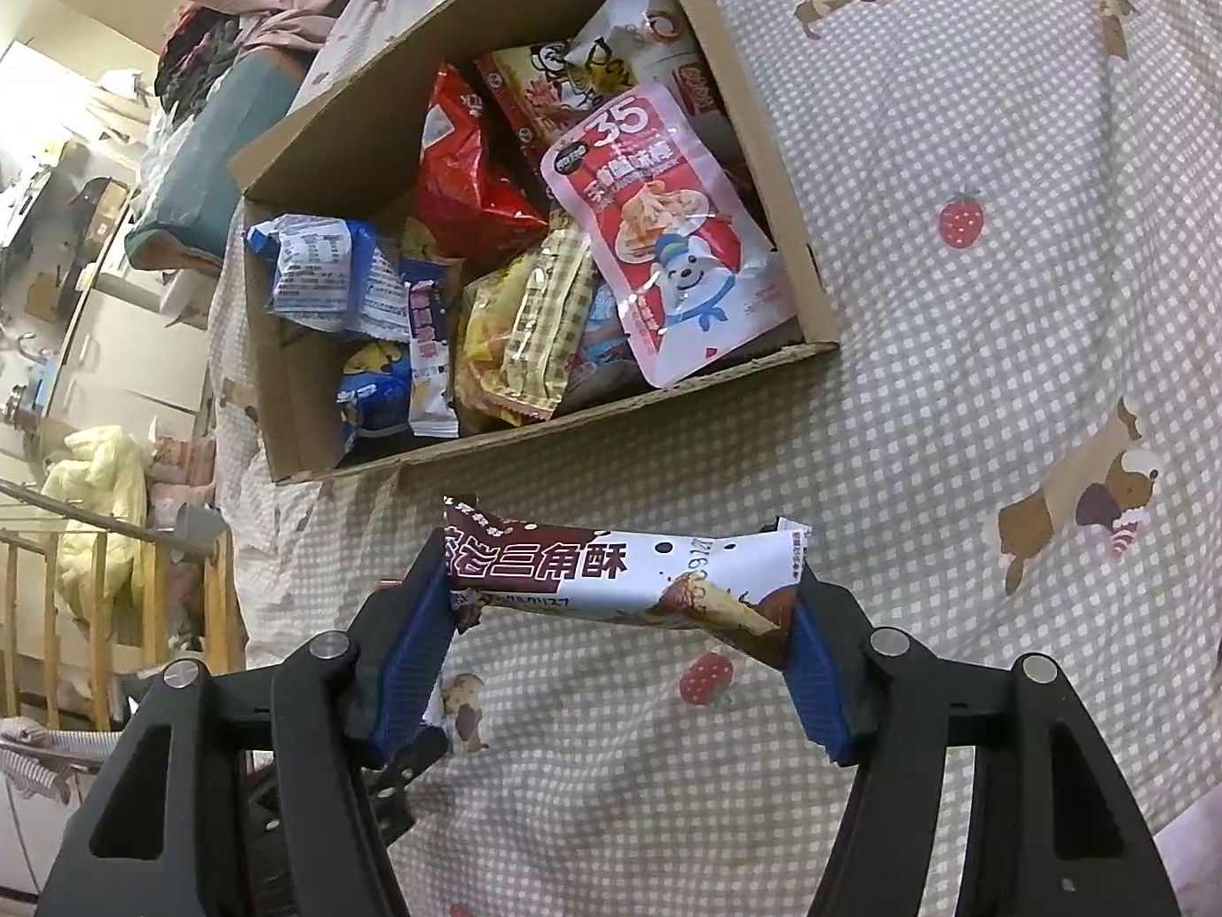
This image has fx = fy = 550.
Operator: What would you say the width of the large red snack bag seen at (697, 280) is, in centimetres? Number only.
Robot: 5.5
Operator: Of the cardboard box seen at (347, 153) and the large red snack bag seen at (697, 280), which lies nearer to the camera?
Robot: large red snack bag
